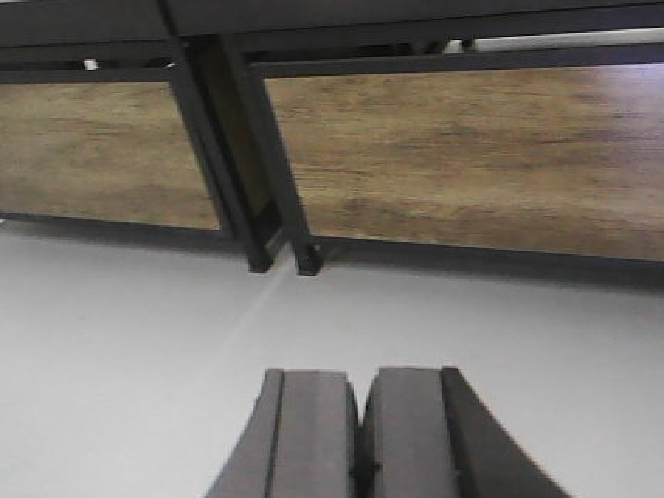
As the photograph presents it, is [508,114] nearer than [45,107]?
Yes

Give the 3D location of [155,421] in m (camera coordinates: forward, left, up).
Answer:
(1.516, 0.341, -0.334)

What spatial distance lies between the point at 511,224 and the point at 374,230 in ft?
0.995

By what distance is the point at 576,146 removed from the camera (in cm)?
131.8

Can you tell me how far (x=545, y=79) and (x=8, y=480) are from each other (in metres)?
1.213

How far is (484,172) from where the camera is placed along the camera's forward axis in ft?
4.691

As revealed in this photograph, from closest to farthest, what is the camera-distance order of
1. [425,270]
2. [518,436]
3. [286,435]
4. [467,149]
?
1. [286,435]
2. [518,436]
3. [467,149]
4. [425,270]

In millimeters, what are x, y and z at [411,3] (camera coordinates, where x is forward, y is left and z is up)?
(1209, -128, 393)

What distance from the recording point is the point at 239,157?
1.728m

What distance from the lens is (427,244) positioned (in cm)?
159.6

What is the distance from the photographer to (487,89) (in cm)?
132.3

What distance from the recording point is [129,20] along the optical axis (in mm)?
1465

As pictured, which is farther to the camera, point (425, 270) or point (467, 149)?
point (425, 270)

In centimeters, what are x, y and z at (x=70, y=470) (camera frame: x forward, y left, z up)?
(145.5, 48.1, -41.0)

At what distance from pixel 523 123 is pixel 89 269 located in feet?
4.117

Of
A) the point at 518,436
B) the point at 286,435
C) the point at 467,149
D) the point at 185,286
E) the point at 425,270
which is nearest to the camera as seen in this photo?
the point at 286,435

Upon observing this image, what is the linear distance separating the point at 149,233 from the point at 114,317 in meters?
0.244

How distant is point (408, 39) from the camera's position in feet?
4.211

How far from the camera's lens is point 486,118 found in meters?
1.357

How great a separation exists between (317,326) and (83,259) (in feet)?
2.673

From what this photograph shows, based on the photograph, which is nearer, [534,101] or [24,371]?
[534,101]

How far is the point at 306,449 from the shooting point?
0.330 feet

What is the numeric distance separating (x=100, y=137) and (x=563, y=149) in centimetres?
107.4
